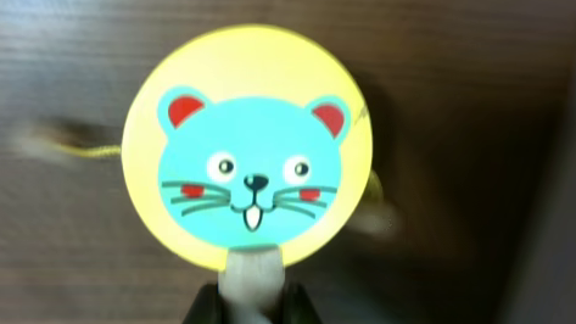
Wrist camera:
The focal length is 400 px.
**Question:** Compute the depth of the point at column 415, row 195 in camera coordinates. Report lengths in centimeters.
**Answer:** 13 centimeters

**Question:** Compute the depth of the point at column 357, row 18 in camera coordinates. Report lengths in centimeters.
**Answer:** 11 centimeters

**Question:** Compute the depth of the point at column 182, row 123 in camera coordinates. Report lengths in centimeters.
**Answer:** 7 centimeters

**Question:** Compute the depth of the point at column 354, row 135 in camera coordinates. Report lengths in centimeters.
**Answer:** 8 centimeters

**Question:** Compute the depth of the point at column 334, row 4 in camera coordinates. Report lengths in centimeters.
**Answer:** 11 centimeters

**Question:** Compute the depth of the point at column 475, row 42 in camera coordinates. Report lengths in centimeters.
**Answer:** 12 centimeters

